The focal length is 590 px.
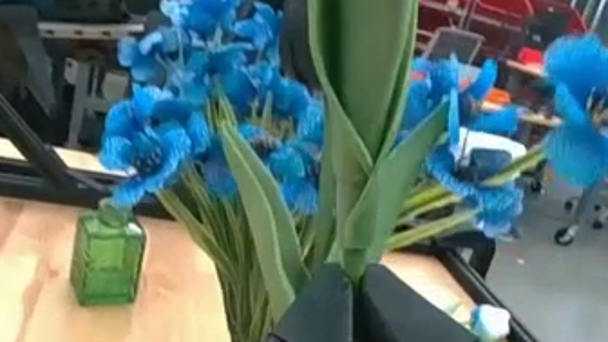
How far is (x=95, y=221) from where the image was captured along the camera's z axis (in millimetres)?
513

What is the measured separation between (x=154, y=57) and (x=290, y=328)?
0.27 metres

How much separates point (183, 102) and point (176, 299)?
1.185 feet

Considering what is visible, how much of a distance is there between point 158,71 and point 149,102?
8.6 centimetres

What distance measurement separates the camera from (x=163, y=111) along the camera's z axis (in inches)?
9.23

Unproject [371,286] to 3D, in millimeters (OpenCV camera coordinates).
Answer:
(11, 18, 92)

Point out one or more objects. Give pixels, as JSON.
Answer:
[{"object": "green leafy stem", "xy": [359, 55]}]

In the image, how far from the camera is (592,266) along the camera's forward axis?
136.54 inches

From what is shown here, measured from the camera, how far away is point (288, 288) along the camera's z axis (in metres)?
0.16

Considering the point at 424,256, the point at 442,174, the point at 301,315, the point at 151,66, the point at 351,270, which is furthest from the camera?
the point at 424,256

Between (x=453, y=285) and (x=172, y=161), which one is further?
(x=453, y=285)

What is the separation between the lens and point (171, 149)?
22.1 cm

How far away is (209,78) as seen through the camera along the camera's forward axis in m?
0.28

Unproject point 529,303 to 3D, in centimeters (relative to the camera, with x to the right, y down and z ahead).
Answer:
(108.5, 63.9, 280.4)

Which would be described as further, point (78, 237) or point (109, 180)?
point (109, 180)

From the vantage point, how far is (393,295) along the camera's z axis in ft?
0.29

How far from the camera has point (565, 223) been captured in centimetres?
412.4

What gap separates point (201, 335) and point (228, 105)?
0.30m
